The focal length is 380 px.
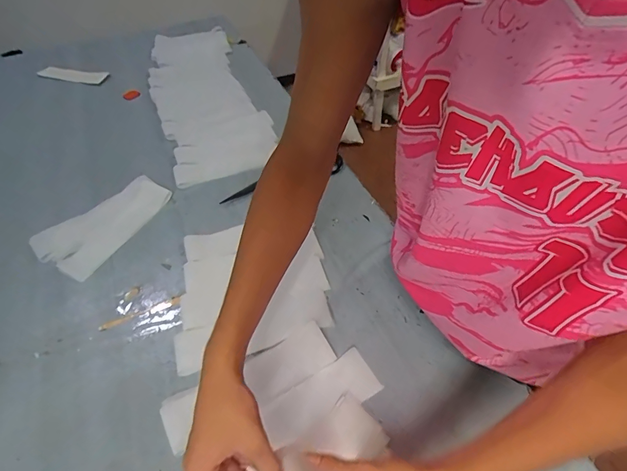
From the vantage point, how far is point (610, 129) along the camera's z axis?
190 millimetres

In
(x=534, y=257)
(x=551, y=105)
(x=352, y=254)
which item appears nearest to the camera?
(x=551, y=105)

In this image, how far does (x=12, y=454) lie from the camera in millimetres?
505

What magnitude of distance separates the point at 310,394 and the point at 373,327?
0.142 meters

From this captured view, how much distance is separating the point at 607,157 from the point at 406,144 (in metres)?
0.153

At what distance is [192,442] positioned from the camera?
1.087 ft

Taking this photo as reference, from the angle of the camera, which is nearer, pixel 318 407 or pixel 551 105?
pixel 551 105

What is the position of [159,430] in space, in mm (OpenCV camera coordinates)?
(-210, 265, 518)

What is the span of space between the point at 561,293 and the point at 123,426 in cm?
55.3

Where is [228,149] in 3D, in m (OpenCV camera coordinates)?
(-0.203, -0.205, 0.911)

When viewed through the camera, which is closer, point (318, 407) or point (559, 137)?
point (559, 137)

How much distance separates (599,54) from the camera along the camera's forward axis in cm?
17.9

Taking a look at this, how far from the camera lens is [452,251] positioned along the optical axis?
0.339m

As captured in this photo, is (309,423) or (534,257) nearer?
(534,257)

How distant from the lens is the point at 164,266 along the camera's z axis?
27.81 inches

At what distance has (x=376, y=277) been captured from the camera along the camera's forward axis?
26.28 inches

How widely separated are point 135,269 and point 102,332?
0.123 m

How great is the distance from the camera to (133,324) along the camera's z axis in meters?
0.623

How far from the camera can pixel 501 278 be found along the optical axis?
1.108 feet

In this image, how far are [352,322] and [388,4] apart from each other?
0.440 meters

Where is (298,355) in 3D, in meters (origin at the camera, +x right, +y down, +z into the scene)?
(-0.023, 0.178, 0.565)

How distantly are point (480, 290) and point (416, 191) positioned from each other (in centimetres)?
11.5

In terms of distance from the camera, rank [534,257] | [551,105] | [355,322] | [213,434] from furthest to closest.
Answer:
1. [355,322]
2. [213,434]
3. [534,257]
4. [551,105]
